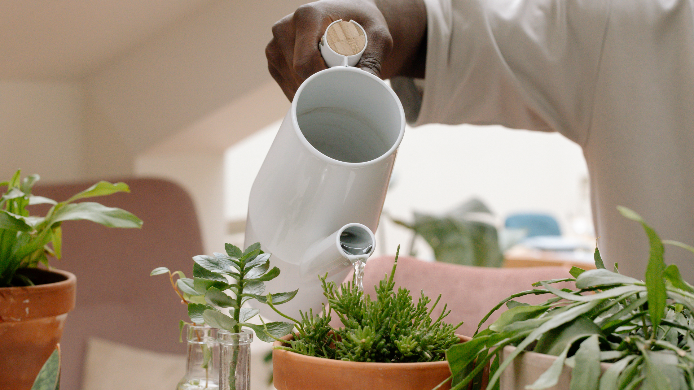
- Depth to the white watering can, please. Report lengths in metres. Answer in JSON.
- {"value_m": 0.702}
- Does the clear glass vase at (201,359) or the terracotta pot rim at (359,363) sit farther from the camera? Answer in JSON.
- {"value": "clear glass vase"}
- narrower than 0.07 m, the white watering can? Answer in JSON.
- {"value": false}
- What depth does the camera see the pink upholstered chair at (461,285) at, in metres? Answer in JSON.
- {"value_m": 1.288}
